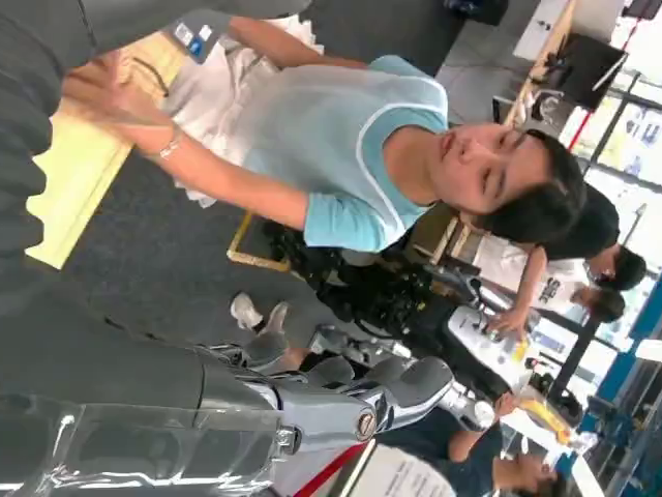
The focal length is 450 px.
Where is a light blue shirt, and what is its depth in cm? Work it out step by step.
Pixel: (331, 111)
Edge pixels: (344, 68), (344, 247)
Size in the image = 247 - 68 = 179 px
Real size ≈ 39.0 cm
Distance = focal length * real size / size in the image = 450 * 39.0 / 179 = 98.0 cm
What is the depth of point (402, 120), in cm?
89.6
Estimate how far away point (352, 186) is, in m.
0.926
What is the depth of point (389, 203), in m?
0.914
